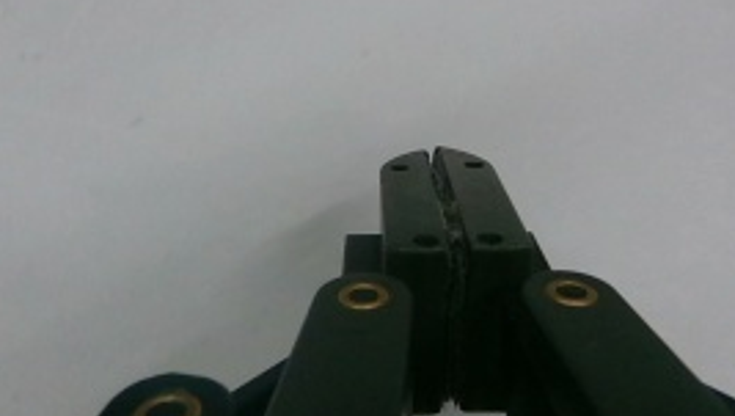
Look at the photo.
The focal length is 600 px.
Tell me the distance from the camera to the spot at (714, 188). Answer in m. 0.130 m
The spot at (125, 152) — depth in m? 0.129 m
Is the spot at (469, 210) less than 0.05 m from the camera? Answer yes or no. no
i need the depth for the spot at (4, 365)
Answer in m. 0.107 m
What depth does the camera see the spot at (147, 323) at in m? 0.111 m
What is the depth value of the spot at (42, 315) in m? 0.111 m
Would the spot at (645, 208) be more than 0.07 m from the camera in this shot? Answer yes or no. yes
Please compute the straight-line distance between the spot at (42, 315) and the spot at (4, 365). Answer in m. 0.010 m
